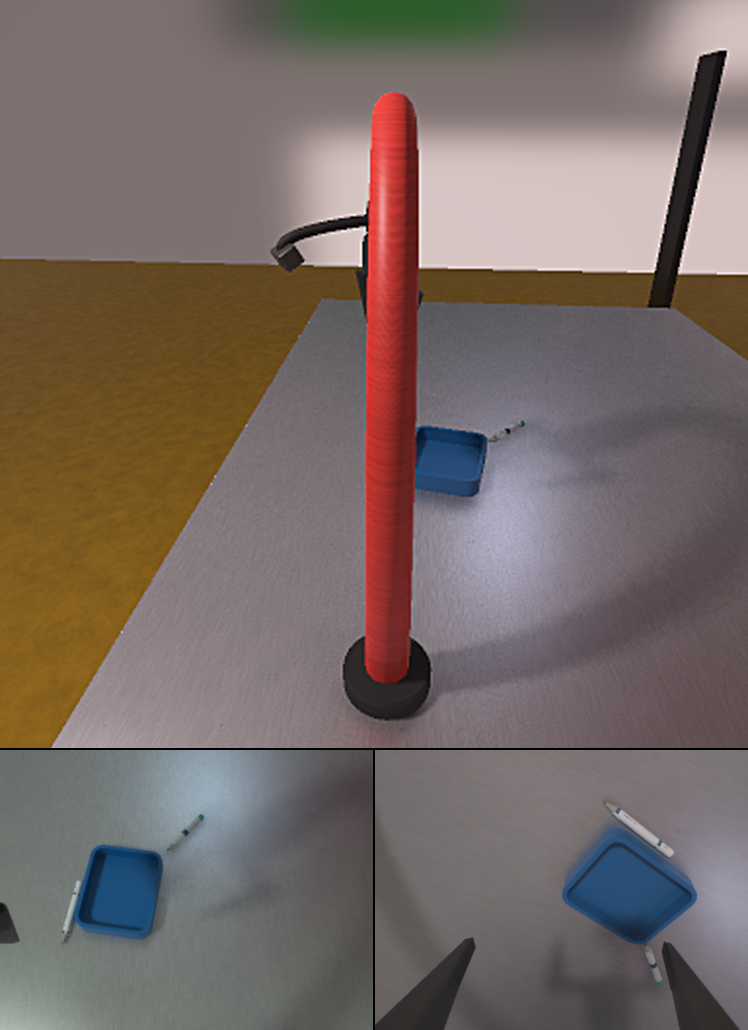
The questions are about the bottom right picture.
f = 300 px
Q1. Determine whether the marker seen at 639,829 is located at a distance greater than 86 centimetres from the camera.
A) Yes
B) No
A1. B) No

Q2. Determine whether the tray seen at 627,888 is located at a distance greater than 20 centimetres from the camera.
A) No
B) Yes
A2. B) Yes

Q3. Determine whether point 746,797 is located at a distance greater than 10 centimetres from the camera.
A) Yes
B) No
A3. A) Yes

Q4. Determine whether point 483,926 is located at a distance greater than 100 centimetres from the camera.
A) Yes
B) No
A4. B) No

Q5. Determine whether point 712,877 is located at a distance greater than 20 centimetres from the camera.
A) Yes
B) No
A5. A) Yes

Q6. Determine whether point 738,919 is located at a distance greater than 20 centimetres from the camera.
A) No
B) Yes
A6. B) Yes

